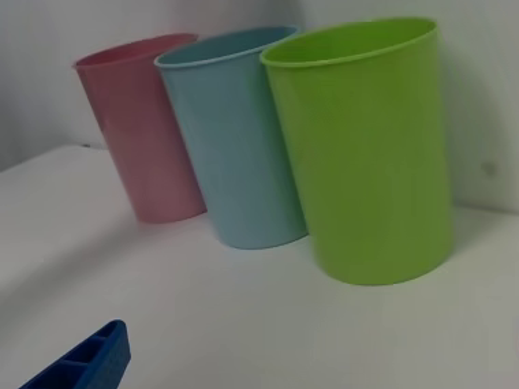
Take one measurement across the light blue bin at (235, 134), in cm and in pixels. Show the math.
Physical span ≈ 25.0 cm
Opposite edges: (224, 34), (236, 247)
Apparent span = √((236 − 224)² + (247 − 34)²) = 213 px
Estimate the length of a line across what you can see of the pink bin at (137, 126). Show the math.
Physical span ≈ 24.7 cm
Opposite edges: (135, 41), (145, 222)
Apparent span = √((145 − 135)² + (222 − 41)²) = 181 px
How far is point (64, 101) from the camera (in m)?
1.110
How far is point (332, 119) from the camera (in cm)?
43.7
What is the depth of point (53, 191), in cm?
90.8
